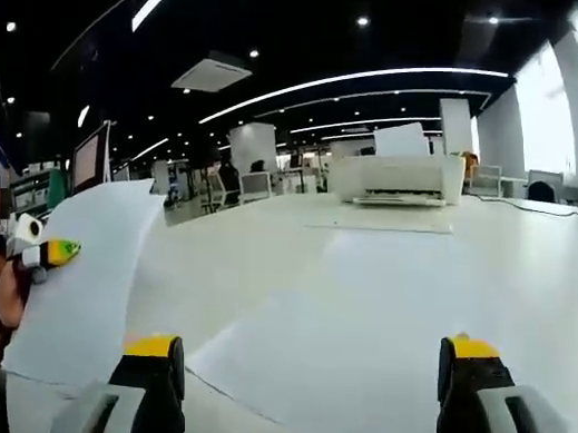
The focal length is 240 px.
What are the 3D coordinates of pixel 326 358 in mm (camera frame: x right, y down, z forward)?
(23, 92, 131)

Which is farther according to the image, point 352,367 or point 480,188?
point 480,188

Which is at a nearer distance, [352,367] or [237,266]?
[352,367]

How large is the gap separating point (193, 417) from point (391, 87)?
556.2 centimetres

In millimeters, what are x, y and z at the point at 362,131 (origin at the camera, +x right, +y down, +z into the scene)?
(1696, -2039, 5141)

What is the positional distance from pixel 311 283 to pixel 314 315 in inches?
2.34

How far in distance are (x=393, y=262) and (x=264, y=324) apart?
17.5 cm

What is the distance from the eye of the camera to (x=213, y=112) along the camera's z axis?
4705mm

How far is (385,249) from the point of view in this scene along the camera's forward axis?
307 mm

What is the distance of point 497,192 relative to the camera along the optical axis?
2065mm

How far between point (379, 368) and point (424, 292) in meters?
0.106

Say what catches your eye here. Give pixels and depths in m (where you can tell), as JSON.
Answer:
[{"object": "tabletop", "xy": [577, 265]}, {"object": "printer", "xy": [399, 178], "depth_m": 0.655}]

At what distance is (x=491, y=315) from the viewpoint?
4.92 inches

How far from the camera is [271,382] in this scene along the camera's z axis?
0.116 metres

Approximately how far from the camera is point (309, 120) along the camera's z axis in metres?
5.392

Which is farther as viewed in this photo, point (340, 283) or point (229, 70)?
point (229, 70)

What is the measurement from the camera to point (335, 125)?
523.0cm

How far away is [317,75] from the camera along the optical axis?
365.2cm
